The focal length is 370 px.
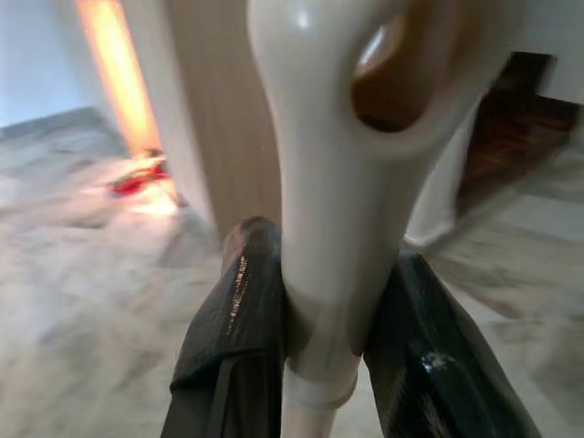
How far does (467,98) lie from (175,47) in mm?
922

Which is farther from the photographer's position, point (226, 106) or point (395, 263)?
point (226, 106)

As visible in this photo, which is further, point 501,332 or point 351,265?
point 501,332

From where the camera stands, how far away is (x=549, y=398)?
80.7 cm

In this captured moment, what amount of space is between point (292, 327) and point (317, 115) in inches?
1.60

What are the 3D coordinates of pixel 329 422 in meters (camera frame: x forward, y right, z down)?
(0.108, 0.011, 0.061)

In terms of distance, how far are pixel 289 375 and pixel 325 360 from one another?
0.01m

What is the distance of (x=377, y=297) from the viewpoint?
7.0cm

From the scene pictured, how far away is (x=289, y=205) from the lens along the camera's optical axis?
62mm

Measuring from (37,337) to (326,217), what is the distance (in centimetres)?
120.8

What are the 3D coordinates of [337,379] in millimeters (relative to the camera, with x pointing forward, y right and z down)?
(91, 11, 40)

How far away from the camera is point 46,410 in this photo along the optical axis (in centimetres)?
83.8

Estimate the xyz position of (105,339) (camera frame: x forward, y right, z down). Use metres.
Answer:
(0.969, -0.495, 0.323)

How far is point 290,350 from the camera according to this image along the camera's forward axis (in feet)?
0.25

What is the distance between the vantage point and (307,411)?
3.91 inches

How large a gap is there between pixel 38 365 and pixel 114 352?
0.607 feet

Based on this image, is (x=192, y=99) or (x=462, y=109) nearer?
(x=462, y=109)

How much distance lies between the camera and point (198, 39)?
863 millimetres

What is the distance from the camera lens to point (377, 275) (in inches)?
2.59

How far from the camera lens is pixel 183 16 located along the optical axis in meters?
0.83

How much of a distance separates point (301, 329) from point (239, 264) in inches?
0.73
